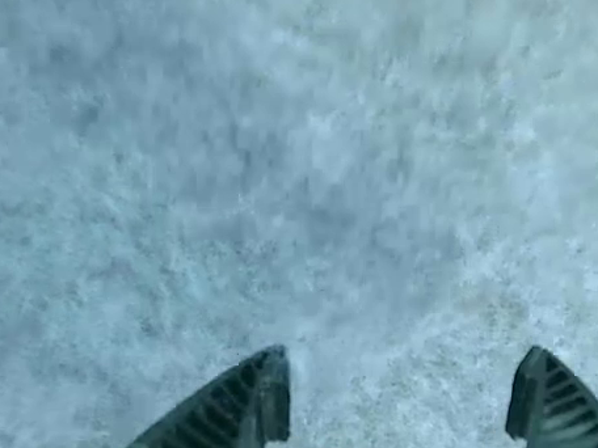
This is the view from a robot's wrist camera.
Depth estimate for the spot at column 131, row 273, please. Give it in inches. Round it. Around 6 in.
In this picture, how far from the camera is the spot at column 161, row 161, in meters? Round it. Around 0.15 m.
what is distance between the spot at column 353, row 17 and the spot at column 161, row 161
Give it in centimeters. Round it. Around 6 cm.
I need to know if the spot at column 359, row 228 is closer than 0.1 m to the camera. No.
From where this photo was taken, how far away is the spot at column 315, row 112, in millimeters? Around 149 mm.
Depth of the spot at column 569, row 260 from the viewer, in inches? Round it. Around 6 in.
